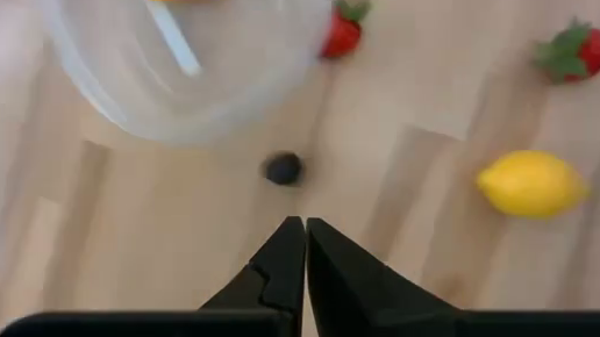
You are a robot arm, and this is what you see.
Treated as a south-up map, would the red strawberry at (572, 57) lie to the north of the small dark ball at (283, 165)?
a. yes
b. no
b.
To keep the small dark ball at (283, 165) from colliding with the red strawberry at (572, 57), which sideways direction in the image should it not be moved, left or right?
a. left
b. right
b.
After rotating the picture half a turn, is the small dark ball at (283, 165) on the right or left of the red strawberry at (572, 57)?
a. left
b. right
b.
